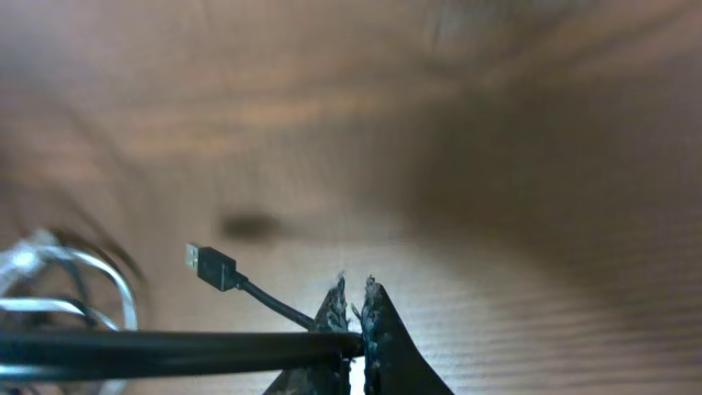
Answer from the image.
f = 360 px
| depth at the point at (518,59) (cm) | 18.5 |
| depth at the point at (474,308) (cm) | 17.5 |
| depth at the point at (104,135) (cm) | 23.0 |
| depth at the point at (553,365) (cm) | 16.6 |
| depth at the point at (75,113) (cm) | 23.6 |
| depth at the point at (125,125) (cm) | 22.7 |
